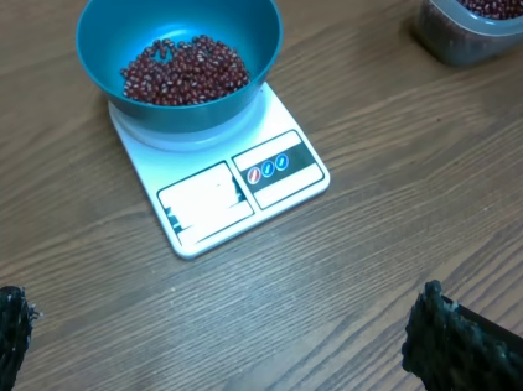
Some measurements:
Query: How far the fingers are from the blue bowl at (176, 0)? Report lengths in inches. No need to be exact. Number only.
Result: 14
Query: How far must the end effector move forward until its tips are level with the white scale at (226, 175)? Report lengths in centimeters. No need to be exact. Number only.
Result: 25
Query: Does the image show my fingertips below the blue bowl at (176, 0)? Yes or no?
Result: Yes.
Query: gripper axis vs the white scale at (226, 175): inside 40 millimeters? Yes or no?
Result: No.
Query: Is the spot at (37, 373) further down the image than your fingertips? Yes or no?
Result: Yes.
